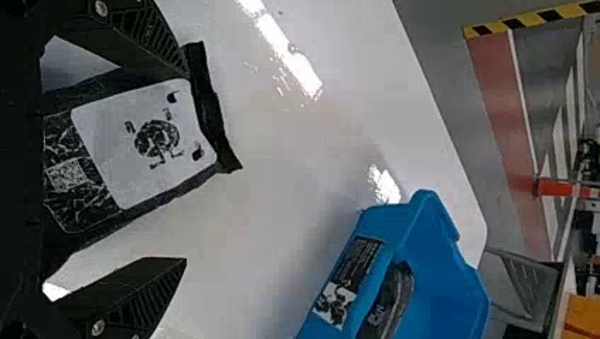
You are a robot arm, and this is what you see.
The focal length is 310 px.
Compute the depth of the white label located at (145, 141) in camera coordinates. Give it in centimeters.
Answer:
16.5
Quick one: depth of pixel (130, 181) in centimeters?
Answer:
16.3
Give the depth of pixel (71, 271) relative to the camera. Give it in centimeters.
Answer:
17.7
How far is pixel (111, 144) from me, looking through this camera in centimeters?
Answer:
15.5
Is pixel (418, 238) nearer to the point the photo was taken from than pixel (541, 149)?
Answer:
Yep
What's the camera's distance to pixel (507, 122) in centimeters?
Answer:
318.6
